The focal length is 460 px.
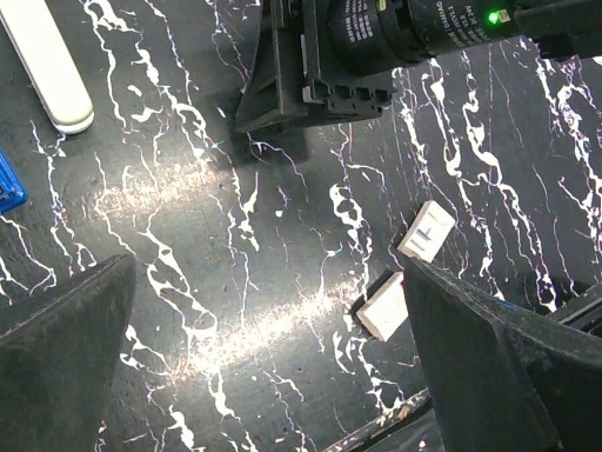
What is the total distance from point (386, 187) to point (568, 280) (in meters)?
0.240

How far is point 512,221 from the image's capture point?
48.2cm

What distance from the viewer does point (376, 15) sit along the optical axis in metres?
0.250

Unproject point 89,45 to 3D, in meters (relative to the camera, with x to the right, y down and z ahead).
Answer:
(-0.161, -0.138, 0.337)

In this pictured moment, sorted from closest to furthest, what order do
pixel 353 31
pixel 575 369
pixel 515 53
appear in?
1. pixel 575 369
2. pixel 353 31
3. pixel 515 53

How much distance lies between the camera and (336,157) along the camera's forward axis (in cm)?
41.1

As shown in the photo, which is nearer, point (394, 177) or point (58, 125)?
point (58, 125)

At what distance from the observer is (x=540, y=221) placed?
49.7 centimetres

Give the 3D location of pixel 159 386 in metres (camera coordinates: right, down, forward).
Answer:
(-0.105, 0.119, 0.339)

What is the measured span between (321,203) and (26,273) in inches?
9.22

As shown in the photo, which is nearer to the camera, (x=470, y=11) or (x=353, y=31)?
(x=470, y=11)

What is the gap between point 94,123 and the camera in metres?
0.334

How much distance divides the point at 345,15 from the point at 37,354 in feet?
0.798

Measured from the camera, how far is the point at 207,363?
0.354 meters

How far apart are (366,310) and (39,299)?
1.038 feet

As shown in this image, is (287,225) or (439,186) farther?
(439,186)

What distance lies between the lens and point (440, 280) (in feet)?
0.394

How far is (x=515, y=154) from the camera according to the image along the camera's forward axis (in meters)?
0.492

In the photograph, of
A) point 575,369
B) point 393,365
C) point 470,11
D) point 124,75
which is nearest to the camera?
point 575,369

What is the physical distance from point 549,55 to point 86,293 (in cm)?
21.3

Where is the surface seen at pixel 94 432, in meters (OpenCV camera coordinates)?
(-0.054, 0.054, 0.118)

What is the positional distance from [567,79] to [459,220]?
0.760ft

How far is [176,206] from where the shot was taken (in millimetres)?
354
